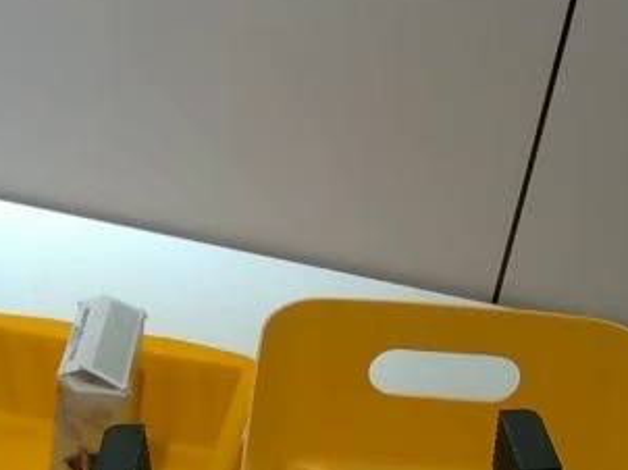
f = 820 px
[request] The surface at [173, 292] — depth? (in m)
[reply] Depth: 0.562 meters.
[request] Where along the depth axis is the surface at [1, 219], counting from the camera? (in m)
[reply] Roughly 0.619 meters from the viewpoint.
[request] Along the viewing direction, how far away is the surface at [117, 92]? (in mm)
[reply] Approximately 564 millimeters.
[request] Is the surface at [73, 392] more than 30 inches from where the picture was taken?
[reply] No
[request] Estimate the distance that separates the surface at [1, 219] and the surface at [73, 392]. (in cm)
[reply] Estimated: 32.2 centimeters.
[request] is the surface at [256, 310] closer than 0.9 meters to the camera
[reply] Yes
